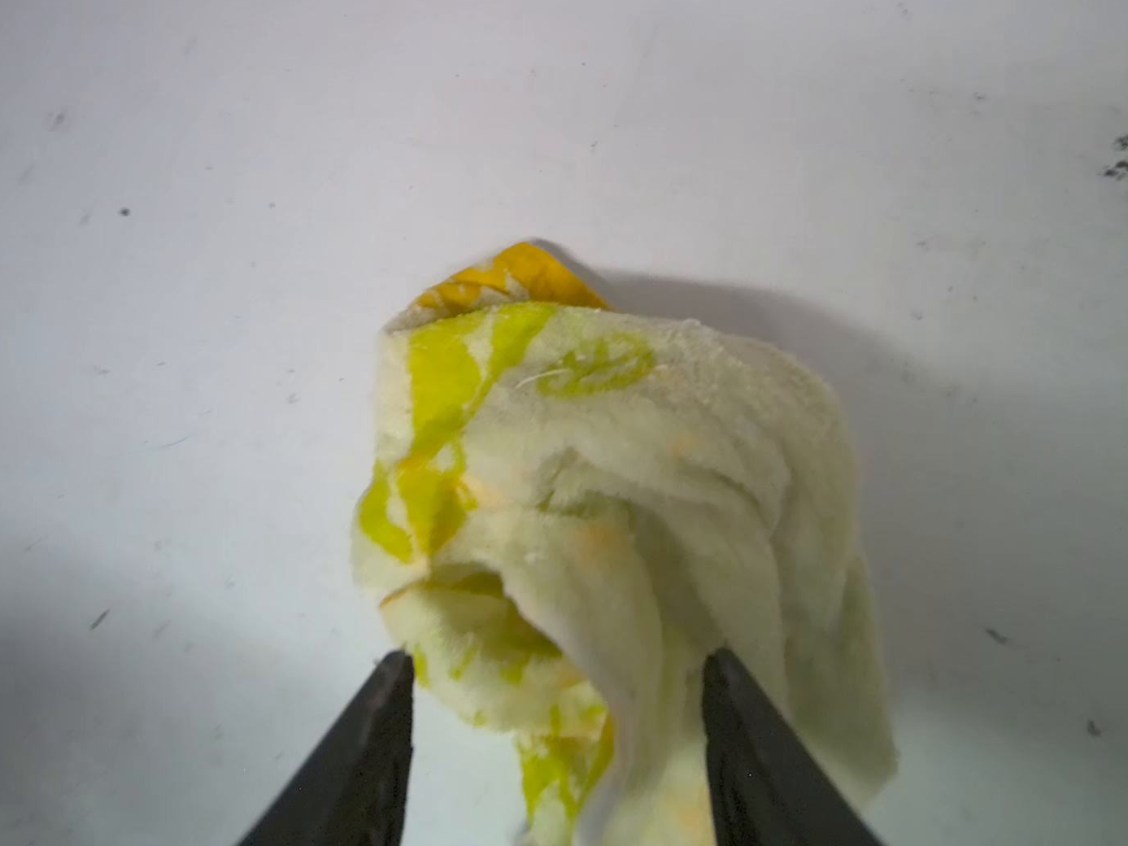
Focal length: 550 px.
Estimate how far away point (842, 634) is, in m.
0.139
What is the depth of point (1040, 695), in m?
0.159
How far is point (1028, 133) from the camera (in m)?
0.221
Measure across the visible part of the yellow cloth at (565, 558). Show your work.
Actual size ~ 15.2 cm
Edges: (361, 587), (857, 518)
Apparent size = sqrt((857 - 361)**2 + (587 - 518)**2) = 501 px
